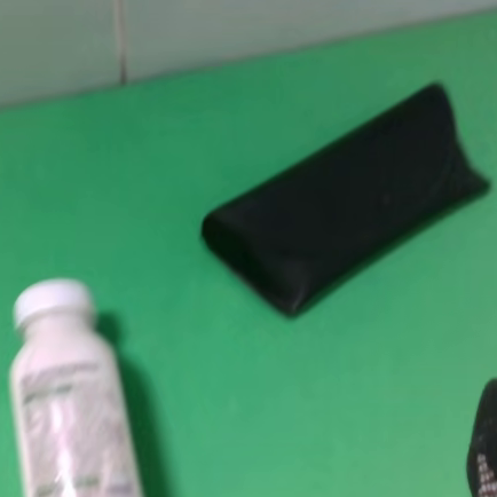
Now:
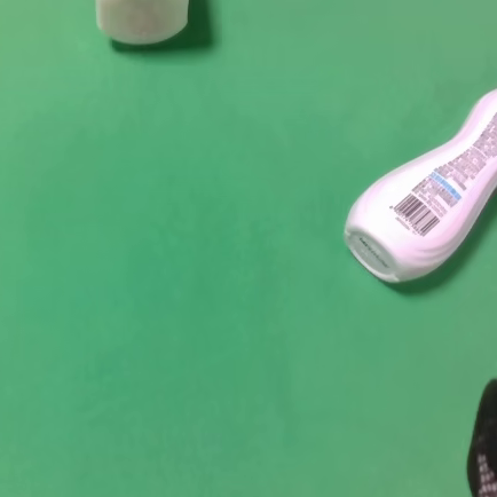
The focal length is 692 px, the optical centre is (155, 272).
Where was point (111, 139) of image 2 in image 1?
out of view
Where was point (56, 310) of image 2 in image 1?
out of view
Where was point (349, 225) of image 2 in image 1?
out of view
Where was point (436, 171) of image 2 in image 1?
out of view
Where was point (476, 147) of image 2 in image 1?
out of view
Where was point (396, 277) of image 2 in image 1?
out of view
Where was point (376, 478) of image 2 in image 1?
out of view
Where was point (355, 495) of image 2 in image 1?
out of view
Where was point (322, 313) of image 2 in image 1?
out of view
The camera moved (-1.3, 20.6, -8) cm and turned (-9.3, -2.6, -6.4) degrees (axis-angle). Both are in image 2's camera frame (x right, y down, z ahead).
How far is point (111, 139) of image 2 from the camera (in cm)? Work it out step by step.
Same point in image 1: out of view, so can't triangulate
Depth by eye ≈ 37.3 cm
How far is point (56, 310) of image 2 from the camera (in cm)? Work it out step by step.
Same point in image 1: out of view, so can't triangulate
Depth by eye ≈ 34.3 cm
